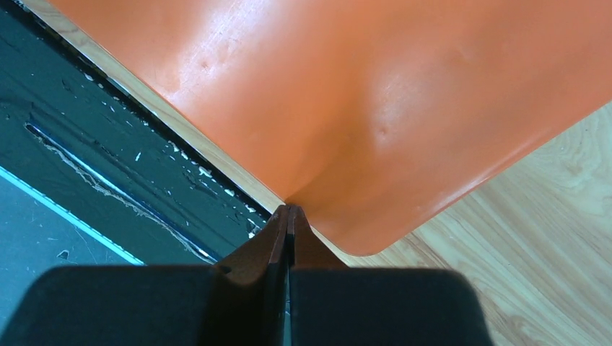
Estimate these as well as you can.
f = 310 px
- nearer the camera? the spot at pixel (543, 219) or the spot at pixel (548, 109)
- the spot at pixel (548, 109)
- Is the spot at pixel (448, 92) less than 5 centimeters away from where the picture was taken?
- nope
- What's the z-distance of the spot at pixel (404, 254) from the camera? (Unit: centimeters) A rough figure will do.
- around 24 centimeters
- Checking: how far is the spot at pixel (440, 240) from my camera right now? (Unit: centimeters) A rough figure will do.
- around 23 centimeters
